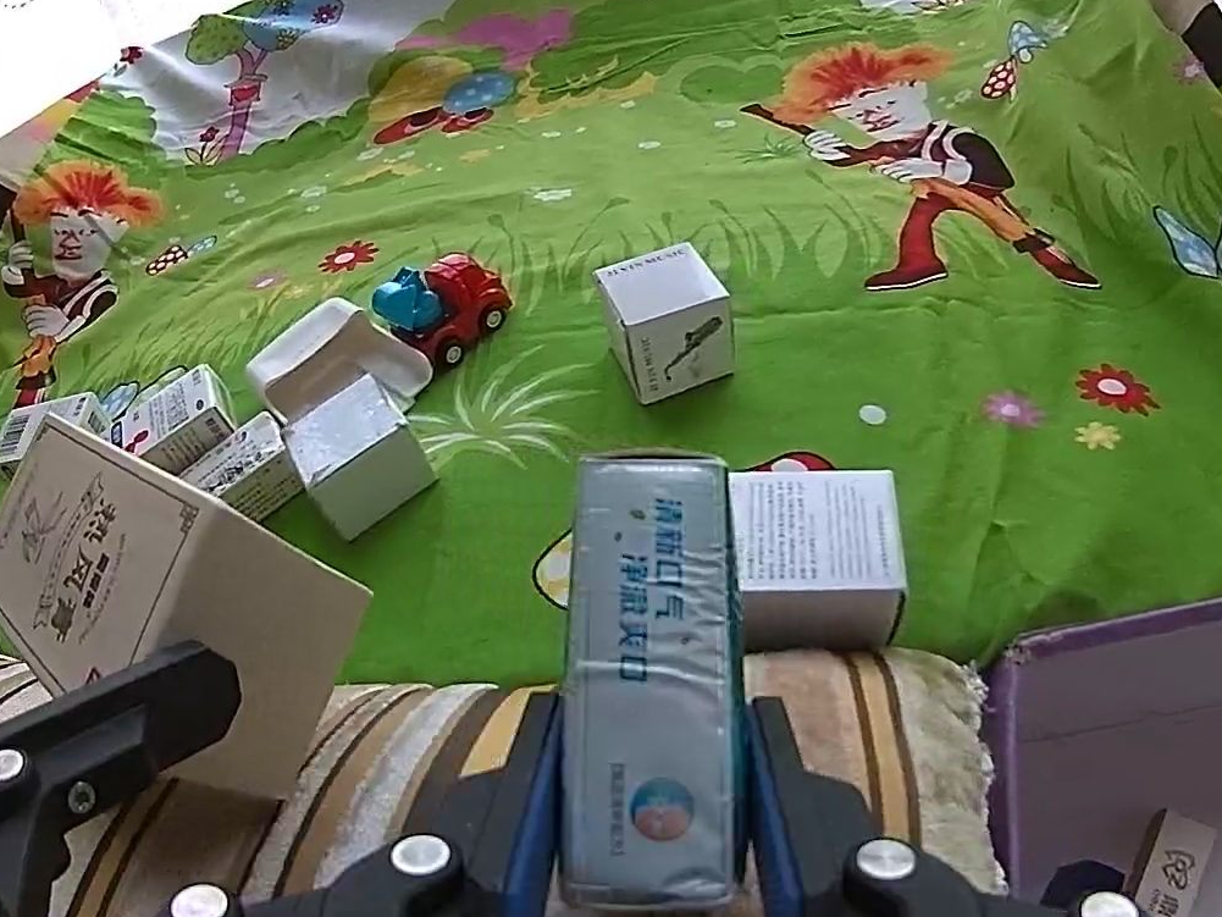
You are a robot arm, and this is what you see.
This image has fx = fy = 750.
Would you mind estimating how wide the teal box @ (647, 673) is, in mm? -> 26 millimeters, roughly.
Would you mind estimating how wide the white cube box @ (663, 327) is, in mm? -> 45 millimeters, roughly.
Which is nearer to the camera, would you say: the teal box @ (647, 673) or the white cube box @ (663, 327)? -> That would be the teal box.
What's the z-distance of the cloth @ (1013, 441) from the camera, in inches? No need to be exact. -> Somewhere near 10 inches.
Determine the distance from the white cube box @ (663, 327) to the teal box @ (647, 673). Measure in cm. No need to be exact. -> About 18 centimeters.
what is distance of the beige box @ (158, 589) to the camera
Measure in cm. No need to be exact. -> It's about 11 centimeters away.
